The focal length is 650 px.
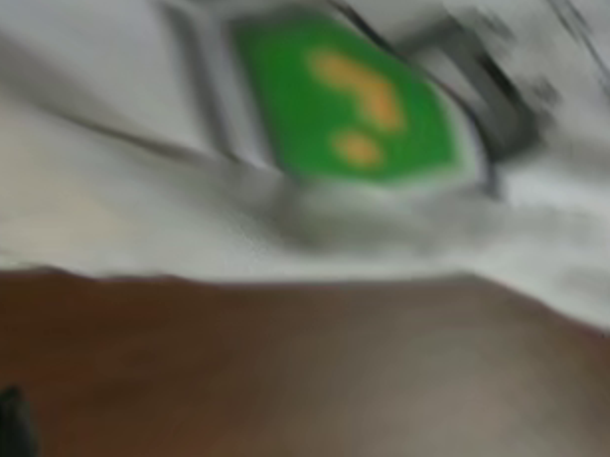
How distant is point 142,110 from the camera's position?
0.20 metres

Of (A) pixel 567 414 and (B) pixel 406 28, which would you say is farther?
(A) pixel 567 414

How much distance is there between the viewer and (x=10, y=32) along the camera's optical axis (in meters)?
0.19

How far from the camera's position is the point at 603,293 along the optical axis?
0.28 metres

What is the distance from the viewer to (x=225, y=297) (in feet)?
0.74

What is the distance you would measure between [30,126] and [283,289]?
97 mm

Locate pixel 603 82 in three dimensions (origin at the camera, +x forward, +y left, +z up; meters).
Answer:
(0.266, -0.128, 0.063)

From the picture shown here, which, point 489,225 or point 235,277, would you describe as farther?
point 489,225

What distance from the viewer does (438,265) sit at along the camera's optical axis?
25.1 centimetres

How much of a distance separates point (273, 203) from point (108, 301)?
2.43 inches

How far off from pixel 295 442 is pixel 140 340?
7.0 cm

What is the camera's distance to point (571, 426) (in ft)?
0.94

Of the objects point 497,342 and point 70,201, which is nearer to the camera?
point 70,201

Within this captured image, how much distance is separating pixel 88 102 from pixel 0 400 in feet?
0.42

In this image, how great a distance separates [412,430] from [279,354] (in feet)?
0.22

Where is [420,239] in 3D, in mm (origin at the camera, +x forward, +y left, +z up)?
(246, -44, -4)

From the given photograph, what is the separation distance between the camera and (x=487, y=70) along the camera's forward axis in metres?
0.24

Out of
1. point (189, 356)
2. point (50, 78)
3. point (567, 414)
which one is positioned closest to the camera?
point (50, 78)

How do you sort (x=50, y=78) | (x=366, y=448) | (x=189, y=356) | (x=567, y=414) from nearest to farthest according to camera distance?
1. (x=50, y=78)
2. (x=189, y=356)
3. (x=366, y=448)
4. (x=567, y=414)

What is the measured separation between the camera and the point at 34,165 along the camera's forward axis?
19.8 cm

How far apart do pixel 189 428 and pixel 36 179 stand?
0.317ft

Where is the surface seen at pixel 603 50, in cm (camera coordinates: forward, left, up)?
(26.3, -12.8, 7.6)

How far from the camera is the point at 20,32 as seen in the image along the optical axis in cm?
19.1
